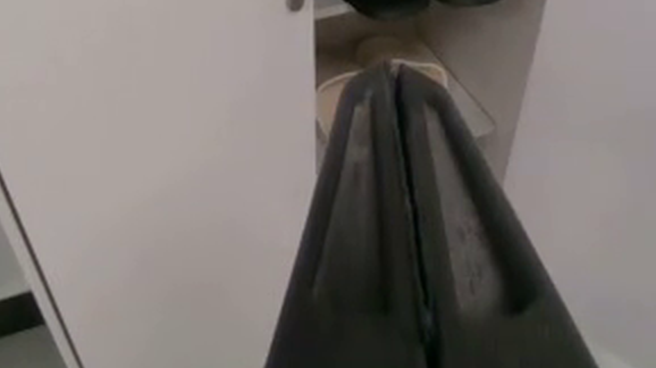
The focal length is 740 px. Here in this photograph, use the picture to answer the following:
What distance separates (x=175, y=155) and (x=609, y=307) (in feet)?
1.584

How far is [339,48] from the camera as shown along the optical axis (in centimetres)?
88.2

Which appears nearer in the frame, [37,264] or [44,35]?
[44,35]

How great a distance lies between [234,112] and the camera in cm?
56.6

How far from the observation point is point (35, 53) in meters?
0.465

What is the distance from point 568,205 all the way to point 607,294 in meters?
0.106

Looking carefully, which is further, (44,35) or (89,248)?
(89,248)

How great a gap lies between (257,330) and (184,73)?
0.348 m

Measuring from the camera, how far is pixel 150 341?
72.5 cm

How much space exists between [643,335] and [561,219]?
14.4 cm

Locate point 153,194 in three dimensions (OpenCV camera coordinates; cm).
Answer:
(-13.8, 0.8, 59.1)

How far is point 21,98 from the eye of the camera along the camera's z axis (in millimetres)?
483

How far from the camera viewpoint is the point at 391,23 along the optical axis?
893mm

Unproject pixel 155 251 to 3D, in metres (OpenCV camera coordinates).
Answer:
(-0.146, 0.055, 0.638)

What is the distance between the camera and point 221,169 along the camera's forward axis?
1.975ft

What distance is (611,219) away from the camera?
0.721 metres

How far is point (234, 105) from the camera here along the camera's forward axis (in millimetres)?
561

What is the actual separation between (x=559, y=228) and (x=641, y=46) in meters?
0.238

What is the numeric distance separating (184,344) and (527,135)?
39.2cm

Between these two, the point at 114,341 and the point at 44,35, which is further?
the point at 114,341

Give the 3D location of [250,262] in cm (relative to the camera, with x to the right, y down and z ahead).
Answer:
(-7.3, 7.1, 70.3)
